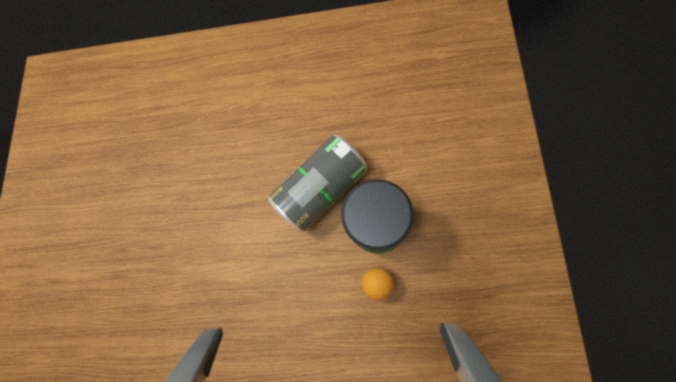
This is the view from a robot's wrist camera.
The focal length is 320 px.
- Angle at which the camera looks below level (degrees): 75°
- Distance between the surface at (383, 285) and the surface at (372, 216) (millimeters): 101mm
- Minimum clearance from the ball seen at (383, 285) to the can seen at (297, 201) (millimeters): 90mm
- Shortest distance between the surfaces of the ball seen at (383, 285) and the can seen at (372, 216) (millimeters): 16mm
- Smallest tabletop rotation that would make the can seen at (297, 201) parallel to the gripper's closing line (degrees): 43°
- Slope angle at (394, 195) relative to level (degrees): 0°
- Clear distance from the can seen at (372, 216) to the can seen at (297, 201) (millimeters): 21mm
